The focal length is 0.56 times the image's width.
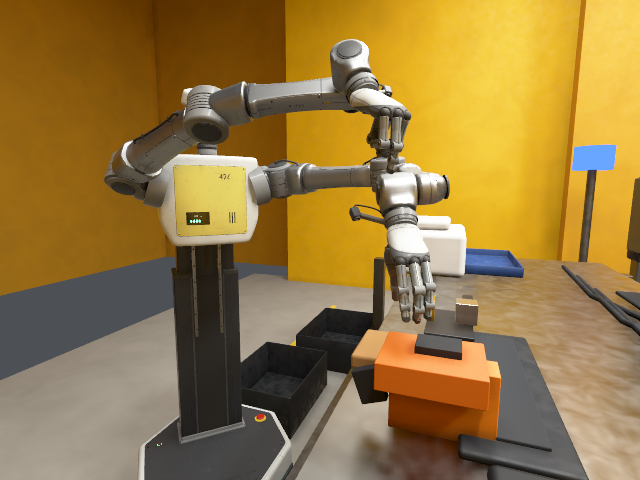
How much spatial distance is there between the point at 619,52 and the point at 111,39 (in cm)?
608.1

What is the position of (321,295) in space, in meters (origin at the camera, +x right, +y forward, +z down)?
(0.017, 4.194, 0.631)

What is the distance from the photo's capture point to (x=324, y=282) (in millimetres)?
4692

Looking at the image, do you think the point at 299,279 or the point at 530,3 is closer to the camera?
the point at 530,3

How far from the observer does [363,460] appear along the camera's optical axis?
593mm

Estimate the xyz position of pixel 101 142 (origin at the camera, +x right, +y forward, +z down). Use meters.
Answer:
(-3.103, 5.239, -1.385)

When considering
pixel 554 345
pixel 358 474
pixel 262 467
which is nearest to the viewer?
pixel 358 474

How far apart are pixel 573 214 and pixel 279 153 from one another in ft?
12.40

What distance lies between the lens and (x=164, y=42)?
5.97 m

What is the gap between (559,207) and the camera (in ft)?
12.12

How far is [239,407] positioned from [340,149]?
3.45m

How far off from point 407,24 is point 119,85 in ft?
13.75

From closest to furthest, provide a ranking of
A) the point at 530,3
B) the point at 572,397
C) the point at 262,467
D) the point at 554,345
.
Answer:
the point at 572,397
the point at 554,345
the point at 262,467
the point at 530,3

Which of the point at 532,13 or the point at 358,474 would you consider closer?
the point at 358,474

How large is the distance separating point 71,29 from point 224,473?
225.94 inches

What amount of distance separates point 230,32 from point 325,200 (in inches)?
123.86

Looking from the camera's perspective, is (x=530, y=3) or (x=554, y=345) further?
(x=530, y=3)

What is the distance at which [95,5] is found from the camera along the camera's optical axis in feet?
16.57

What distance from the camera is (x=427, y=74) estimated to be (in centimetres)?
395.6

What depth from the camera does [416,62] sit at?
3978 millimetres

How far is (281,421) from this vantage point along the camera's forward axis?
70.43 inches

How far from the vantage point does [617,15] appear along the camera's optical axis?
307.1 cm

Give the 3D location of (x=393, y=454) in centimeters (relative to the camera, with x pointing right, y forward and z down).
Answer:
(12.1, 60.6, 35.2)
